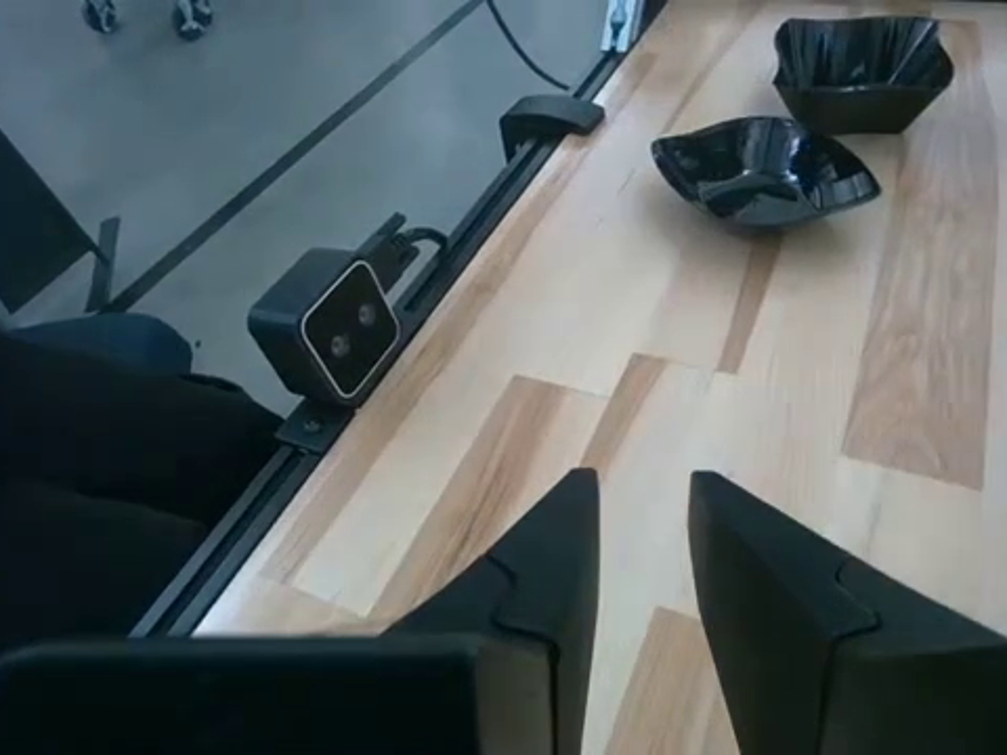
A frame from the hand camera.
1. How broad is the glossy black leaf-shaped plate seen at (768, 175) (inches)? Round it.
~3 in.
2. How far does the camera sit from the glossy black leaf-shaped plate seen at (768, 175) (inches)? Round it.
~13 in.
